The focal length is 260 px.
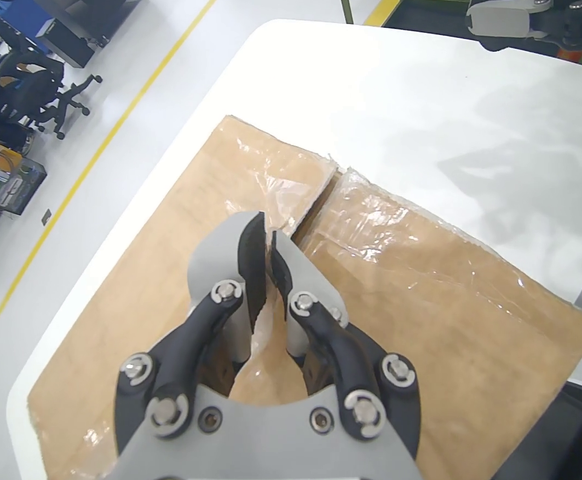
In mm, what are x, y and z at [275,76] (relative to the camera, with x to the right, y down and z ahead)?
(-27, -281, 439)

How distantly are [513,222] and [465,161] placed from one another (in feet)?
0.266

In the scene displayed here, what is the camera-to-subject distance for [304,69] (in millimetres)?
419

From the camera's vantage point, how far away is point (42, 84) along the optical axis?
6.279 feet

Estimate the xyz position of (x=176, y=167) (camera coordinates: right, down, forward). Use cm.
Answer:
(-21.3, -13.4, 46.6)

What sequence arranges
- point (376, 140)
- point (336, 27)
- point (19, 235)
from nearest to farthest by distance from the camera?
point (376, 140) → point (336, 27) → point (19, 235)

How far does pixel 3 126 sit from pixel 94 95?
3.576ft

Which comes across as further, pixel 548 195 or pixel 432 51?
pixel 432 51

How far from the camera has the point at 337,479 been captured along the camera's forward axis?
53mm

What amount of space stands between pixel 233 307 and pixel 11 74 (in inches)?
141.57

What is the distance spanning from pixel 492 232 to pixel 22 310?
2.493 meters

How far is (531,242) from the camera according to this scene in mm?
254

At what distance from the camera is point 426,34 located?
0.354 meters

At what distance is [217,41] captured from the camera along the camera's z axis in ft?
5.462

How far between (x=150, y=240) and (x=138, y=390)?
157mm

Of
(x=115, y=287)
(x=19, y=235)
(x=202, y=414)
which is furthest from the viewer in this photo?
(x=19, y=235)

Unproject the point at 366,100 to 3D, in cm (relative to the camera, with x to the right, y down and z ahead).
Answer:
(10.4, -19.3, 36.3)

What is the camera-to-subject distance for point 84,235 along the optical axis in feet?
5.088

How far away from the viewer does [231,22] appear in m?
1.682

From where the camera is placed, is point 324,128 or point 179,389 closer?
point 179,389

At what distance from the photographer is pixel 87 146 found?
6.232ft

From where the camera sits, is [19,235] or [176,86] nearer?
[176,86]

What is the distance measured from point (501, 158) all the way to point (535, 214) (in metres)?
0.068
